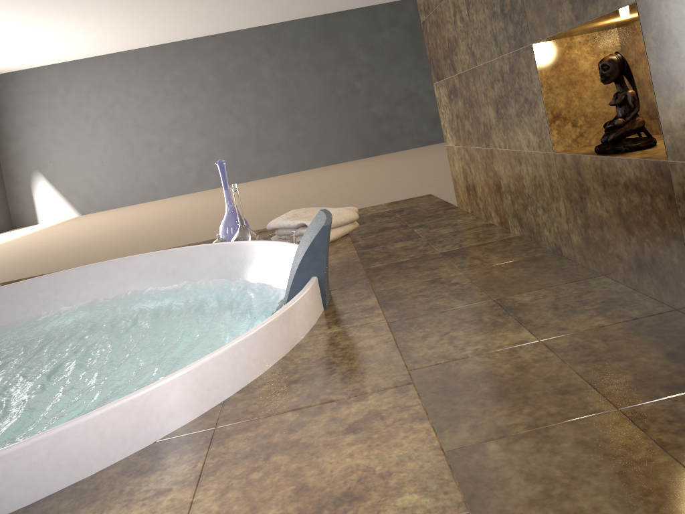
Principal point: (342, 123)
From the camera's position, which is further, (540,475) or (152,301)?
(152,301)

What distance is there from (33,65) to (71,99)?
2.49 feet

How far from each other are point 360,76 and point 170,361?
842 cm

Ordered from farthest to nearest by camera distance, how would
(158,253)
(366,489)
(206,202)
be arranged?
(206,202) > (158,253) > (366,489)

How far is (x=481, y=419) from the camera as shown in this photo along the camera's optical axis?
1045 millimetres

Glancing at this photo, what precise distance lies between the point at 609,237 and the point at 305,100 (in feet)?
26.8

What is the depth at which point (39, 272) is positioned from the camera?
3991 mm

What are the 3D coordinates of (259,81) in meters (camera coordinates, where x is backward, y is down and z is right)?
(-9.59, -0.71, -1.37)

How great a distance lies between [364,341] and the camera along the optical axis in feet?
3.92

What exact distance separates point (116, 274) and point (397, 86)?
302 inches

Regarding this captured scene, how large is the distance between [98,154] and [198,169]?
5.31 feet

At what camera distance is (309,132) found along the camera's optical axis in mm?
9624

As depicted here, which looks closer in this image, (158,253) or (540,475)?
(540,475)

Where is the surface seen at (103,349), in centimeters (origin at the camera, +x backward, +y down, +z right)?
(-163, 64, -68)

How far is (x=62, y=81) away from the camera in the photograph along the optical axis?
30.8 feet

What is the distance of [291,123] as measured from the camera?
378 inches

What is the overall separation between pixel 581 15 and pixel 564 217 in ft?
2.26

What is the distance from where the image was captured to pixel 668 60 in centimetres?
120

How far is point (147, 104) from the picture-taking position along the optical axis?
31.0 ft

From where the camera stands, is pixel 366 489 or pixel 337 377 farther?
pixel 337 377

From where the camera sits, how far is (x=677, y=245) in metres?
1.29

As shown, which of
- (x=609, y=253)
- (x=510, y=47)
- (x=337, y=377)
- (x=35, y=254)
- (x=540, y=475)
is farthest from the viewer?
(x=35, y=254)

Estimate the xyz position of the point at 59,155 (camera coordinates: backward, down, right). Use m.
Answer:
(-9.36, 0.51, -4.59)
